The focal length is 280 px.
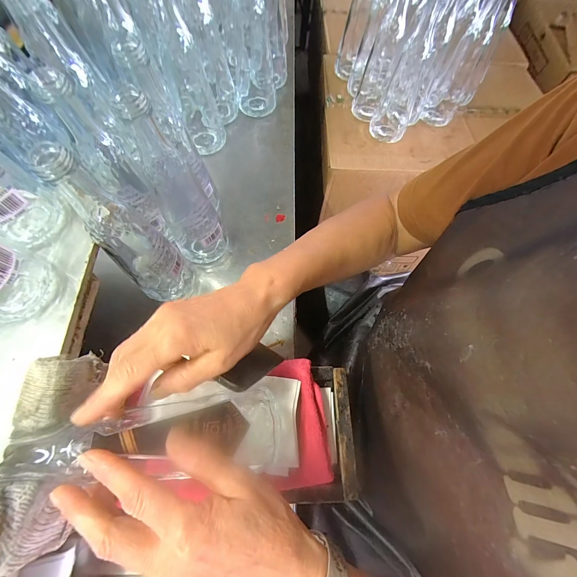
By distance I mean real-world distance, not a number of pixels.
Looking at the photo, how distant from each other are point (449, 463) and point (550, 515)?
0.184 ft

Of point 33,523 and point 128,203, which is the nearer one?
point 33,523

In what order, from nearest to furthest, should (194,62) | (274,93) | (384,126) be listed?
1. (194,62)
2. (274,93)
3. (384,126)

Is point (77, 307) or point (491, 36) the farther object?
point (491, 36)

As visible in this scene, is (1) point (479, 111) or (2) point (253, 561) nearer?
(2) point (253, 561)

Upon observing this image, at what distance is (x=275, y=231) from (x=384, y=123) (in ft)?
1.19

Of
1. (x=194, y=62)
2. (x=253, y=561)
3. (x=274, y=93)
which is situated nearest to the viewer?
(x=253, y=561)

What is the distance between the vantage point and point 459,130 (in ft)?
2.03

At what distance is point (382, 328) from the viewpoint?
27.5cm

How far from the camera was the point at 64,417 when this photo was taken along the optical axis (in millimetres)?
204

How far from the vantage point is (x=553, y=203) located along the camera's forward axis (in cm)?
17.5

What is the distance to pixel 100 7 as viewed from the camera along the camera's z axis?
0.34 meters

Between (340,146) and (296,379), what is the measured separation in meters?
0.48

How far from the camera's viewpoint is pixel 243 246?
0.41m

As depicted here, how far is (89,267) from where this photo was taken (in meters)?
0.27

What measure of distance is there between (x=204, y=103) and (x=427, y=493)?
0.56 m

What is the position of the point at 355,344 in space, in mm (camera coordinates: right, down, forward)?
(87, 72, 365)

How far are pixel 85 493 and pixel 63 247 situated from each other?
0.688 ft

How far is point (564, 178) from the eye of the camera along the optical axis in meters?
0.17

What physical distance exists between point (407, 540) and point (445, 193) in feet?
0.98

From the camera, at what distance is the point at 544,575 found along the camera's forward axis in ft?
0.48

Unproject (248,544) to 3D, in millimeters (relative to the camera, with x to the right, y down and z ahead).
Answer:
(-24, 149, 165)

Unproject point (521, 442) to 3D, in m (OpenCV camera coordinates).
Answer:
(0.123, 0.082, 0.150)
